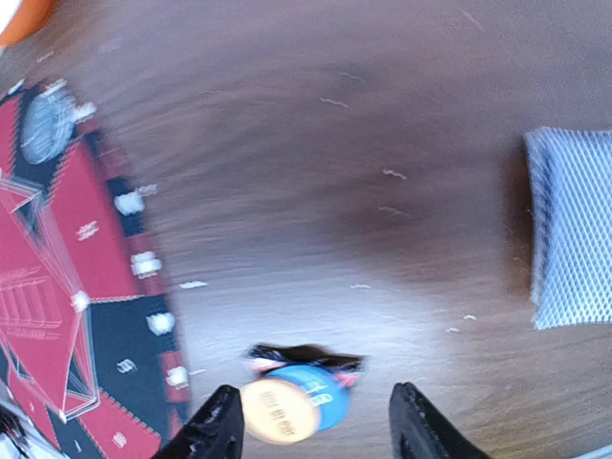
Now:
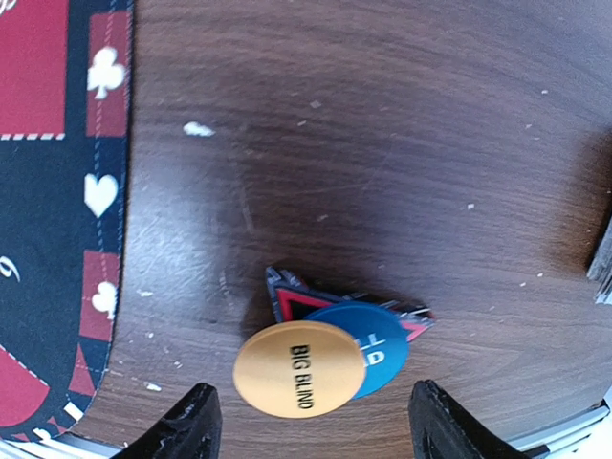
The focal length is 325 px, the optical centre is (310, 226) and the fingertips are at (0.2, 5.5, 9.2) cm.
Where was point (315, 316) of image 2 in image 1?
[273, 372]
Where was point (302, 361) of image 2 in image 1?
[272, 400]
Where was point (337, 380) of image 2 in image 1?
[301, 414]
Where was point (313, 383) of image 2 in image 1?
[286, 416]
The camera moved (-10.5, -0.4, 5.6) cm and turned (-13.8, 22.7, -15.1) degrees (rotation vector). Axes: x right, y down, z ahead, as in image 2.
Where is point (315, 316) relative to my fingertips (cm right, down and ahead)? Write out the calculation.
Same point in image 1: (273, 372)
Lens distortion: small
Corrected for the turn = (273, 372) rotated by (13.8, -22.7, 15.1) degrees = (106, 267)
Parallax in x = 106 - 315 = -209 px
Pixels from centre = 106 - 310 = -204 px
Depth = (focal length * move right - pixels from centre * move ahead) / parallax = (325 * (-10.5) - (-204) * 5.6) / (-209) = (-3412.5 - (-1142.4)) / (-209) = -2270.1 / (-209) = 10.9 cm
Right of the camera = (x - centre x) * depth / focal length = (315 - 310) * 10.9 / 325 = 0.2 cm
Down from the camera = (y - centre y) * depth / focal length = (316 - 226) * 10.9 / 325 = 3.0 cm
From the fingertips = (right, down, depth) - fingertips = (0.2, 3.0, 10.9) - (0.2, 5.5, 9.2) = (0.0, -2.5, 1.7) cm
Is that point where the fingertips would close? no
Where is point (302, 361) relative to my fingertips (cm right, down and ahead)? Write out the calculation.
Same point in image 1: (272, 400)
Lens distortion: large, but it mostly cancels out here
Corrected for the turn = (272, 400) rotated by (13.8, -22.7, 15.1) degrees = (100, 294)
Parallax in x = 100 - 302 = -202 px
Pixels from centre = 100 - 310 = -210 px
Depth = (focal length * move right - pixels from centre * move ahead) / parallax = (325 * (-10.5) - (-210) * 5.6) / (-202) = (-3412.5 - (-1176)) / (-202) = -2236.5 / (-202) = 11.1 cm
Right of the camera ~ -0.3 cm
Down from the camera ~ 4.8 cm
From the fingertips = (right, down, depth) - fingertips = (-0.3, 4.8, 11.1) - (0.2, 5.5, 9.2) = (-0.5, -0.7, 1.9) cm
Is that point where the fingertips would close? no
